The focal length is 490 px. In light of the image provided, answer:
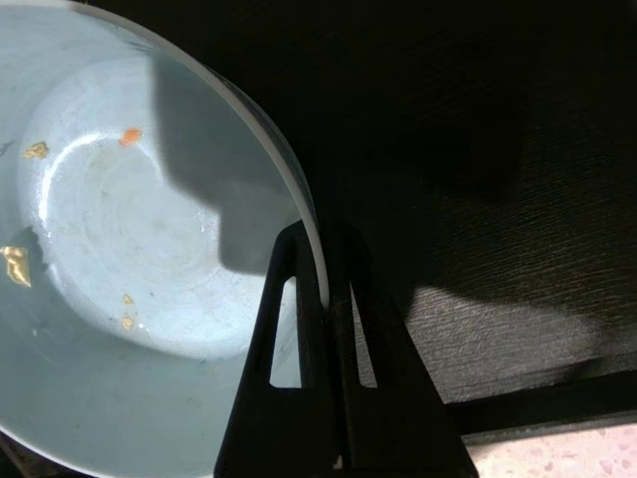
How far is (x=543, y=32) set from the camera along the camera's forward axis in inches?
4.93

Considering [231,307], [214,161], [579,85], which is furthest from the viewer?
[231,307]

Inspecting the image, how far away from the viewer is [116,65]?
13.8 cm

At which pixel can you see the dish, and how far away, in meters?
(58, 282), 0.172 meters

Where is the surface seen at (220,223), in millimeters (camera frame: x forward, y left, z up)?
(159, 33, 5)

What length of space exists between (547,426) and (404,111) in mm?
106

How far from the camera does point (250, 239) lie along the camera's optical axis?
0.16 metres

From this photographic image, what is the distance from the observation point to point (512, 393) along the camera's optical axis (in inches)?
6.50

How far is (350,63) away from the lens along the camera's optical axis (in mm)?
138

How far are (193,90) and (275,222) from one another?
0.05m

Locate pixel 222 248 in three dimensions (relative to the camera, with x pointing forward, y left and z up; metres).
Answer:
(0.163, 0.033, -0.003)

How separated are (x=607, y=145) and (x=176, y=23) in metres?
0.12

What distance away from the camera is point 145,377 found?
17.0 centimetres

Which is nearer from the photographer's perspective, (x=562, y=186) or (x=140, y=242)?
(x=562, y=186)

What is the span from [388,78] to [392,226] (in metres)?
0.04

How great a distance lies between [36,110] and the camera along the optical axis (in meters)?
0.15

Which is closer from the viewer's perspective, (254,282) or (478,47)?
(478,47)

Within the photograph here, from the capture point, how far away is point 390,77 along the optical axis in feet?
0.45
